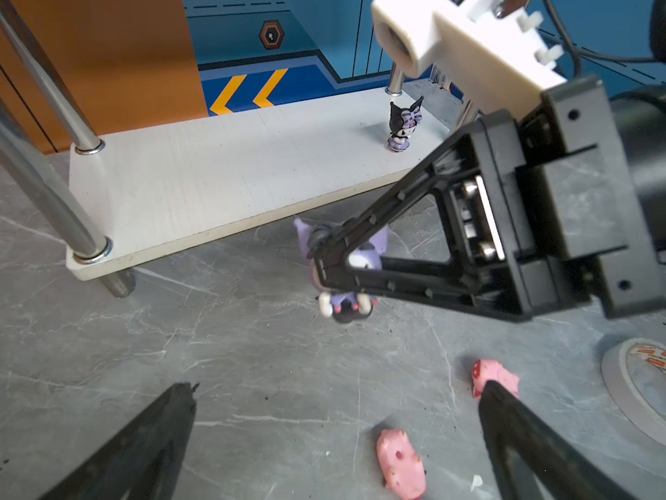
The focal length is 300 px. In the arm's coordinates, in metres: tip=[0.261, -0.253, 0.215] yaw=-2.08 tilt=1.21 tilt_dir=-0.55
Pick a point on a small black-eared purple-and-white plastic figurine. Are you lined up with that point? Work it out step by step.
Small black-eared purple-and-white plastic figurine: pixel (404, 122)
Going straight down, the gripper lands at: (302, 475)
Error right in the image ≈ 0.101 m
Error up in the image ≈ 0.323 m
Image right, in the arm's axes = (cos(yaw), sin(yaw)) = (cos(-2.08), sin(-2.08)) = (-0.487, -0.873)
Image up, in the arm's axes = (-sin(yaw), cos(yaw)) = (0.873, -0.487)
Move = error right × image right + error up × image up = 0.101 × (-0.487, -0.873) + 0.323 × (0.873, -0.487) = (0.233, -0.245) m
Goal = tip + move = (0.261, -0.253) + (0.233, -0.245) = (0.494, -0.498) m
Length of the move = √(0.233² + (-0.245)²) = 0.338 m
Lined up (within 0.02 m)? 0.338 ≥ 0.02, so no
